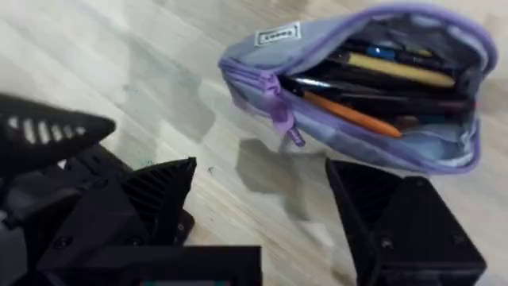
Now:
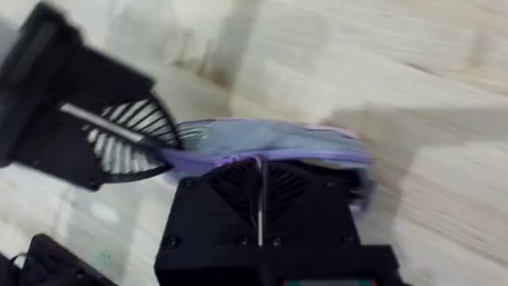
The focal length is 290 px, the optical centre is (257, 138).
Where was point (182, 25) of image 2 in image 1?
out of view
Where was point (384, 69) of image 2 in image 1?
out of view
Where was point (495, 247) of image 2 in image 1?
out of view
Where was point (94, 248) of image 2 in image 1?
[141, 154]
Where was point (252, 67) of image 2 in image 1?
out of view
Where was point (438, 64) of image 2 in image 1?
out of view
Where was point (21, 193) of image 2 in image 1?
[62, 90]
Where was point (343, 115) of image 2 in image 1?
hidden
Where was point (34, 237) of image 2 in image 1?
hidden
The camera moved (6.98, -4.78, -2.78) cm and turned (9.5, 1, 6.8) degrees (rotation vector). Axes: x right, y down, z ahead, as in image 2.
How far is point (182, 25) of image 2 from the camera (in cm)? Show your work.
Match in image 1: out of view, so can't triangulate
Depth ~ 34.7 cm
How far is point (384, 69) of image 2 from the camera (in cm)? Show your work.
Match in image 1: out of view, so can't triangulate
Depth ~ 28.3 cm
